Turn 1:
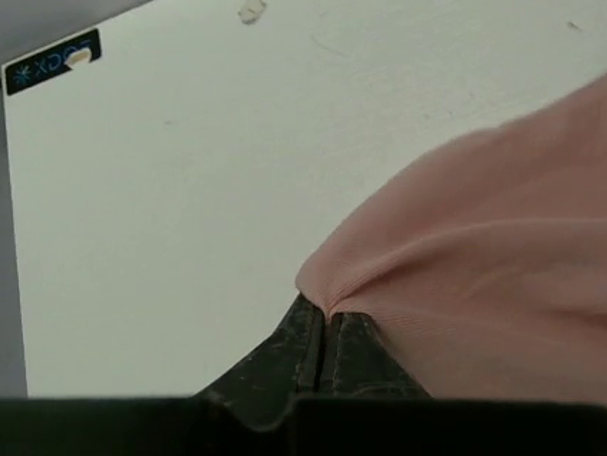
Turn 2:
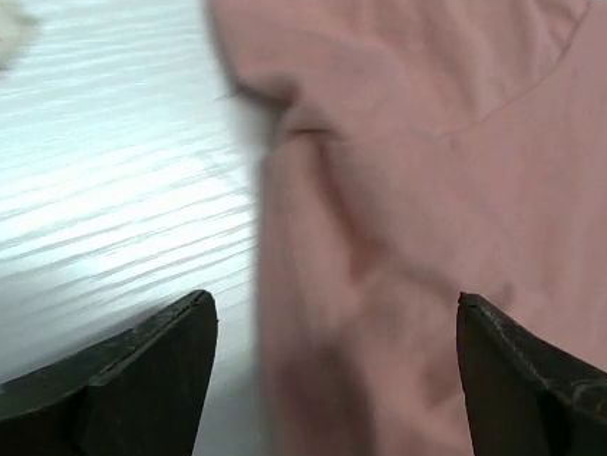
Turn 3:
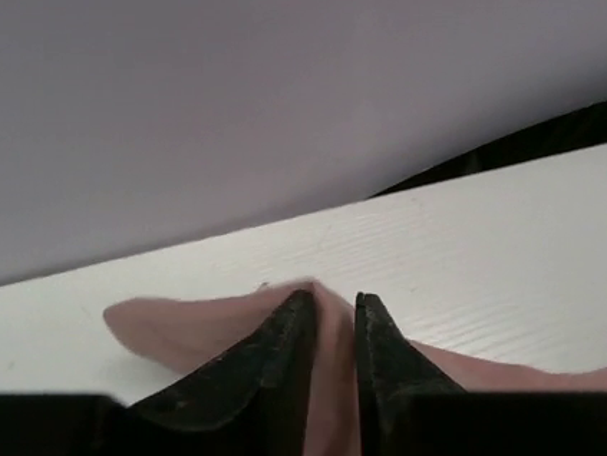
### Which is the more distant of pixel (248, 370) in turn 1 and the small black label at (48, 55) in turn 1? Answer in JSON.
{"answer": "small black label at (48, 55) in turn 1"}

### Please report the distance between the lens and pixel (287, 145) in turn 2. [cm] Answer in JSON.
{"answer_cm": 17.5}

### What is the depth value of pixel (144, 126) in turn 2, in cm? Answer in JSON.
{"answer_cm": 17.3}

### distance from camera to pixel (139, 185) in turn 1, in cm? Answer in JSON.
{"answer_cm": 50.5}

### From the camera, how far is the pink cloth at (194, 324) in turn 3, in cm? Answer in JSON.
{"answer_cm": 29.2}

